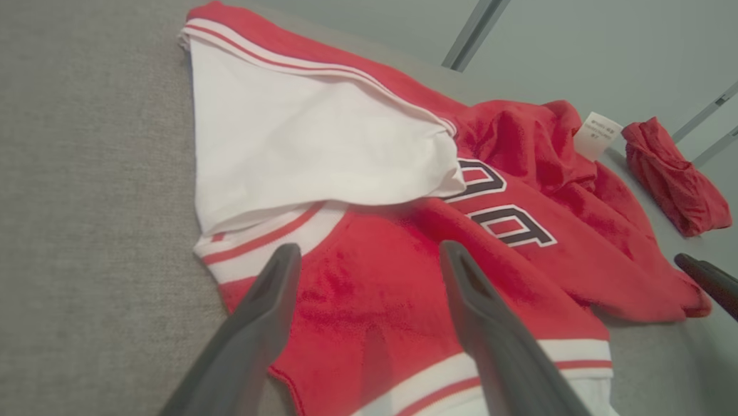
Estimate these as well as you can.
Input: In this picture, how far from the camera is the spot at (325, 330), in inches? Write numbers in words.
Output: five inches
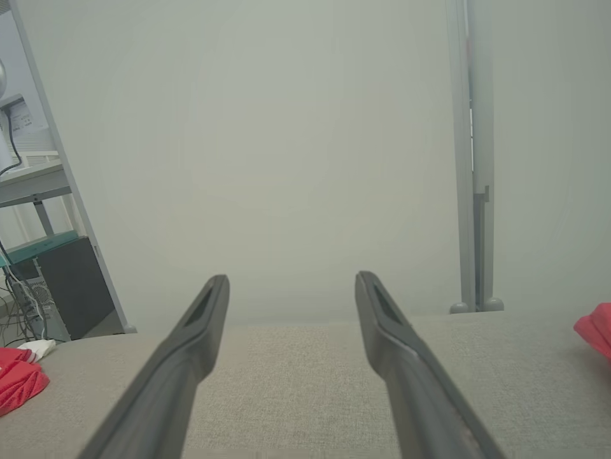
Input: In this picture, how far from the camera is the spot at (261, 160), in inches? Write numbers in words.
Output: twenty-nine inches
